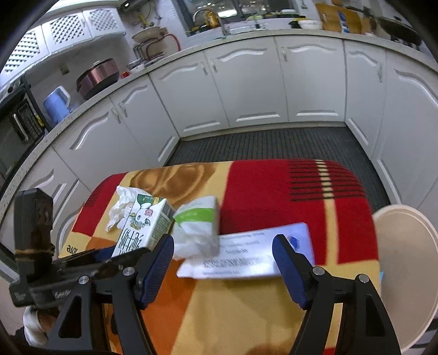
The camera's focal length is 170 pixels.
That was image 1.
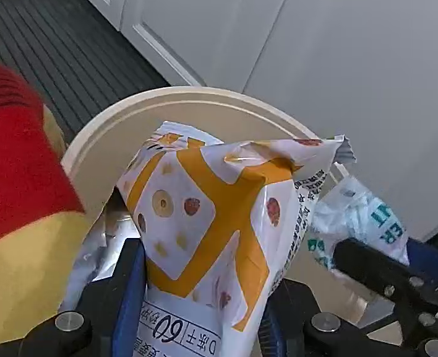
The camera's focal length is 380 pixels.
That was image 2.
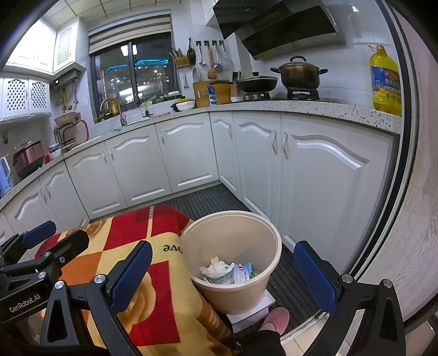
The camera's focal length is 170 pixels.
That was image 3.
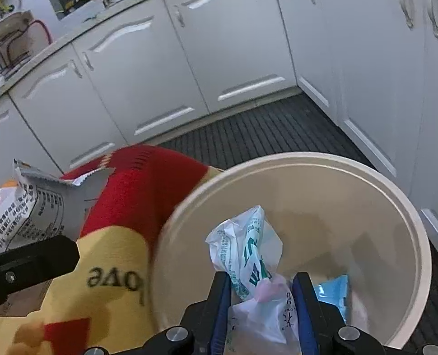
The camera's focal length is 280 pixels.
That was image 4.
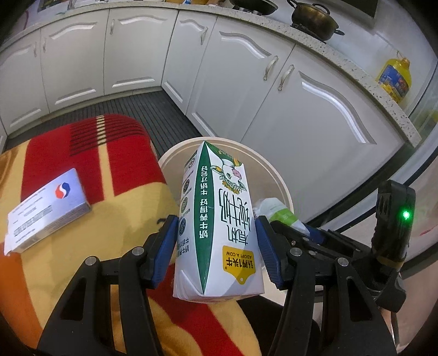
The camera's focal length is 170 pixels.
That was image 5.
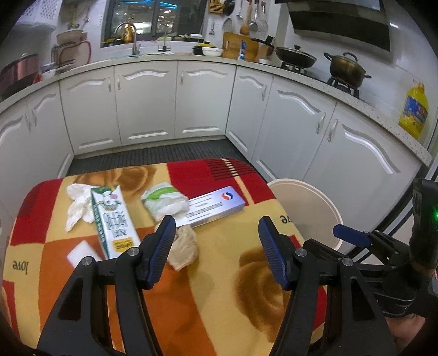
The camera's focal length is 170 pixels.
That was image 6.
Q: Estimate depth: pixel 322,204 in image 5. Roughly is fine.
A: About 51 cm.
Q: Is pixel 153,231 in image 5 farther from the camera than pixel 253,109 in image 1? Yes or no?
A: No.
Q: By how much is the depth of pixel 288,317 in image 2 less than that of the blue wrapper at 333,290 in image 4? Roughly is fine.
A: 30 cm.
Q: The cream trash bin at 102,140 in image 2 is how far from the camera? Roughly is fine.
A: About 31 cm.
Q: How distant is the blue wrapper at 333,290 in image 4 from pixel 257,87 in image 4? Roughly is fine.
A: About 113 cm.
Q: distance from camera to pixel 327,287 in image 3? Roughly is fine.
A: About 6 cm.
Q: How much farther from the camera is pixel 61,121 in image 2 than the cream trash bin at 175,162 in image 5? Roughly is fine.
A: 52 cm.
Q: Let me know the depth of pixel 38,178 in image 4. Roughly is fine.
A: About 10 cm.
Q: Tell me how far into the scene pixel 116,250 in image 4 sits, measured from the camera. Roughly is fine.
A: About 21 cm.
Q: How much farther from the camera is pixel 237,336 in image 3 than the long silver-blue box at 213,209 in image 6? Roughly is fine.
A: 26 cm.
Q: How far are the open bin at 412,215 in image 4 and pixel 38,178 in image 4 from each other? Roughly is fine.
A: About 27 cm.
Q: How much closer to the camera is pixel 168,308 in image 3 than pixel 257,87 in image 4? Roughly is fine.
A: 112 cm.
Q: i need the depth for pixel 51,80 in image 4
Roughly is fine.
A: About 114 cm.
